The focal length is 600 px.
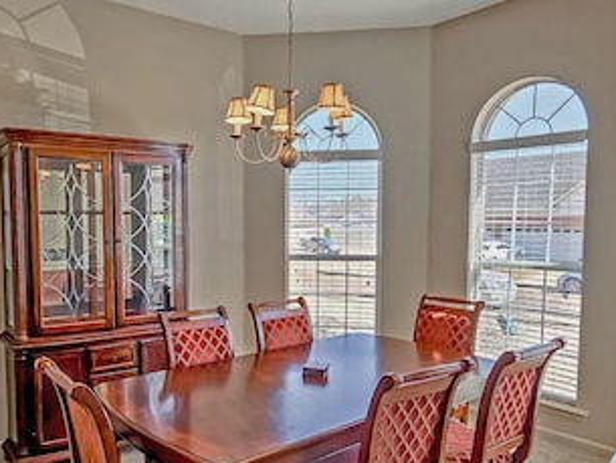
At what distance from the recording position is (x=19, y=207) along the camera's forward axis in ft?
10.7

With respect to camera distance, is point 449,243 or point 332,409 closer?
point 332,409

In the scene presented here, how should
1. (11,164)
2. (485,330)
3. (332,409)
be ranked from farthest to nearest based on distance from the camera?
(485,330) → (11,164) → (332,409)

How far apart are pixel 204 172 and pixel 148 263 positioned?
42.0 inches

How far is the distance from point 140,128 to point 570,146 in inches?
113

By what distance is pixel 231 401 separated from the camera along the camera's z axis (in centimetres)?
242

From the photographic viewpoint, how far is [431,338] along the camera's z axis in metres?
3.70

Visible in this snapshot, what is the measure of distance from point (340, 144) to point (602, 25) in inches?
75.9

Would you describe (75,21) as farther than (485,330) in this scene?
No

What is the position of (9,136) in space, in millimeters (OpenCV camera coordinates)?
(-1654, -525, 3211)

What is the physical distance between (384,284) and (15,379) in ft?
9.20

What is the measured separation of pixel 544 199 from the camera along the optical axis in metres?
4.24

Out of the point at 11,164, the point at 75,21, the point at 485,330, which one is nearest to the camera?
the point at 11,164

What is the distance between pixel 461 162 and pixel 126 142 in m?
2.43

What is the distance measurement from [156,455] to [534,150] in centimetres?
330

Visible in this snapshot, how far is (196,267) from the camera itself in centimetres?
461

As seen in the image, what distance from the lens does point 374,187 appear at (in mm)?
4906

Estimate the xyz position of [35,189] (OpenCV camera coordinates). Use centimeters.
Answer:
(-155, -24, 329)

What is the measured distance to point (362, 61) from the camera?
189 inches

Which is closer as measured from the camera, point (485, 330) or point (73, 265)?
point (73, 265)

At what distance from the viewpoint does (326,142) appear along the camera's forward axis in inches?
196

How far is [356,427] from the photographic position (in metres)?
2.22

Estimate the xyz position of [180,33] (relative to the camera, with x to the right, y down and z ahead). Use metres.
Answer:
(-0.96, -1.47, 4.47)
